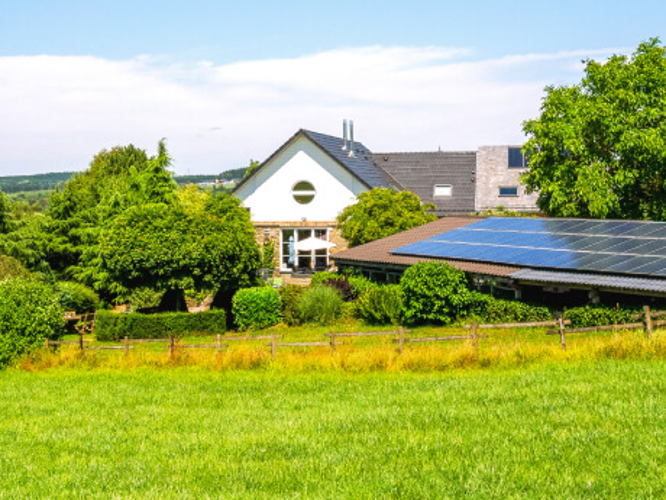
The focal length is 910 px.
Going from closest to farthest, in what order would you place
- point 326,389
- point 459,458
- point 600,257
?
point 459,458, point 326,389, point 600,257

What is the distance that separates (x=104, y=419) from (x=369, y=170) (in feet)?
132

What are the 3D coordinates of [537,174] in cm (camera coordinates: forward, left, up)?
(4228, -918, 346)

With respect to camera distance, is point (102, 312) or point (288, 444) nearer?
point (288, 444)

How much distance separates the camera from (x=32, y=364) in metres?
22.9

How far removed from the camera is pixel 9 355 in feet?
77.1

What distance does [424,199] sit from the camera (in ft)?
194

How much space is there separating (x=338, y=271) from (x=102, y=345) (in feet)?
65.0

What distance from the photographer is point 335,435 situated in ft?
41.4

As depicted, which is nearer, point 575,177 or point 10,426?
point 10,426

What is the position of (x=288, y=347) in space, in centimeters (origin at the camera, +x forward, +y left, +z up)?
(2263, 112, -236)

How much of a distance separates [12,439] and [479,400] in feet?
23.4

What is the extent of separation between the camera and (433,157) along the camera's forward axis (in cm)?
6201

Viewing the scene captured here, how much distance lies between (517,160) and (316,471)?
5167cm

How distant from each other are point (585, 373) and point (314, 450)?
23.0 ft

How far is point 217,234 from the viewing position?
3858 centimetres

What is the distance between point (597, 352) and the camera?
63.7 feet

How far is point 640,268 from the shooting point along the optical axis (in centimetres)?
2601

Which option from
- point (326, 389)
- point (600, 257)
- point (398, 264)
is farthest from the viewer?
point (398, 264)

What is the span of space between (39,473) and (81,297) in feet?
107

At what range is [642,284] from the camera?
80.7ft

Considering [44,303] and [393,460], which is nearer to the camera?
[393,460]

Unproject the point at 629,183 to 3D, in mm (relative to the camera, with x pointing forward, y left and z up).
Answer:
(39274, -12232, 2839)
